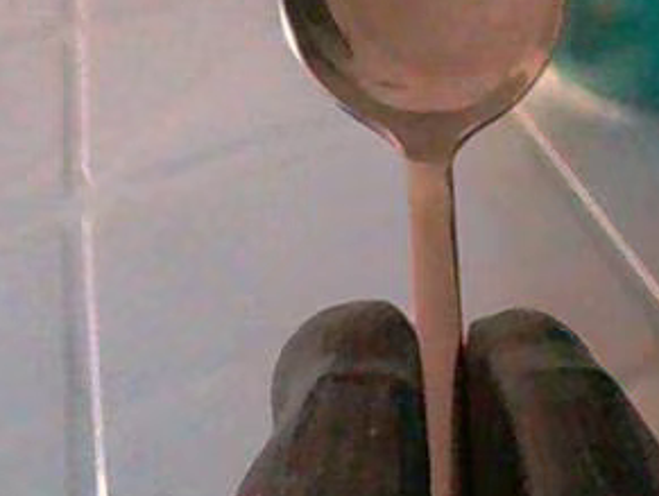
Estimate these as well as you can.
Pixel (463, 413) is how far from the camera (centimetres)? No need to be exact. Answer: About 8 centimetres
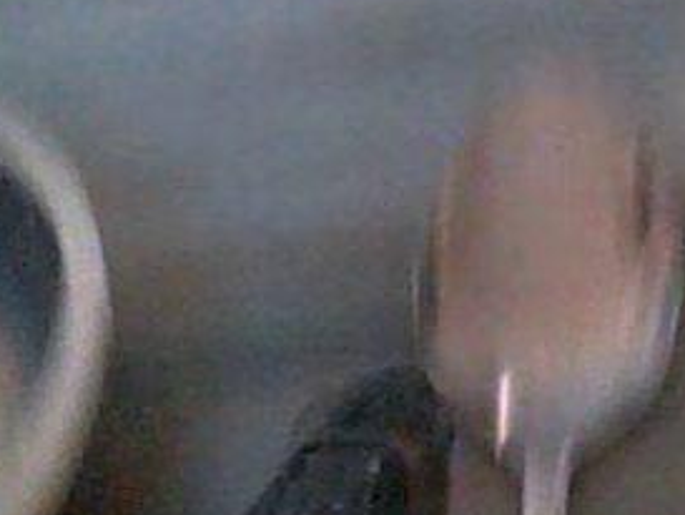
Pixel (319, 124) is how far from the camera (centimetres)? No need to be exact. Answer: About 20 centimetres
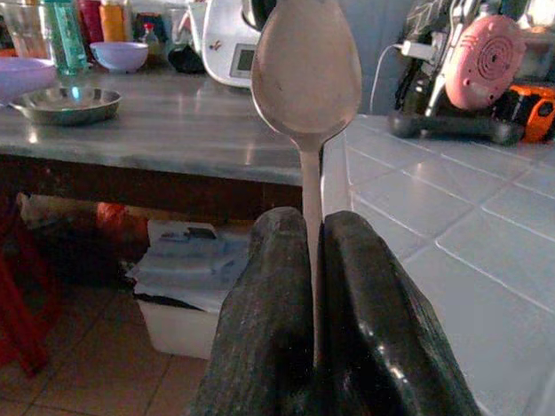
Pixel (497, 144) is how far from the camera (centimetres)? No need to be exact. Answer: About 57 centimetres
